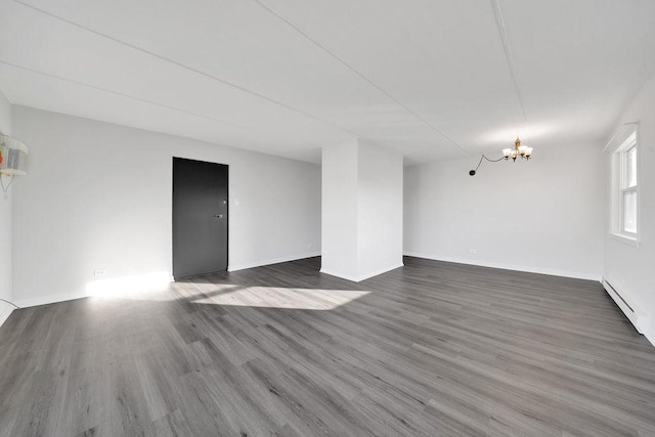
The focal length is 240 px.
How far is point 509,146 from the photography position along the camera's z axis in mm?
4754

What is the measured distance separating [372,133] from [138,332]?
158 inches

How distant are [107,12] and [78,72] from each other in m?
1.11

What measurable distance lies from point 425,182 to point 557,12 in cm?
502

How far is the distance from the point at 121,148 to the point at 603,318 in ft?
22.1

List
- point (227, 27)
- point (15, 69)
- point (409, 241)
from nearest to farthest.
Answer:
point (227, 27) → point (15, 69) → point (409, 241)

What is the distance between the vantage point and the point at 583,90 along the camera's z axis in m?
2.59

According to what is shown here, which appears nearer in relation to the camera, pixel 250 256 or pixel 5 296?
pixel 5 296

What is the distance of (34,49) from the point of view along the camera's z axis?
195 cm

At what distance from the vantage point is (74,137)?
3332mm

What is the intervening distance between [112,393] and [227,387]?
0.75 metres

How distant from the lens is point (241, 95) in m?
2.72

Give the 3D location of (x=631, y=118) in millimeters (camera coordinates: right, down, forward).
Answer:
(3573, -1177, 2846)

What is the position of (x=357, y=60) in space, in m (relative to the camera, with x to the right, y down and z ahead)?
(0.26, -1.37, 2.11)

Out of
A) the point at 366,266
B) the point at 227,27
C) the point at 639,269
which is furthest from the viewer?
the point at 366,266

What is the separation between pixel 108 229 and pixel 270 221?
2.81m

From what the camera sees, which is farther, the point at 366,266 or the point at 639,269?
the point at 366,266

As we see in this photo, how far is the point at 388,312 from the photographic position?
2959 millimetres

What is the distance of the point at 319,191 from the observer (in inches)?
268

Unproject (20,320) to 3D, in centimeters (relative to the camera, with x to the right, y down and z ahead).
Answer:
(-335, 112, 265)

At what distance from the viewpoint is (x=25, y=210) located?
3.02m

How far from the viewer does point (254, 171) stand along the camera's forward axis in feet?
17.4

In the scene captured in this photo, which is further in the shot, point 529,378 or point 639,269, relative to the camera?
point 639,269
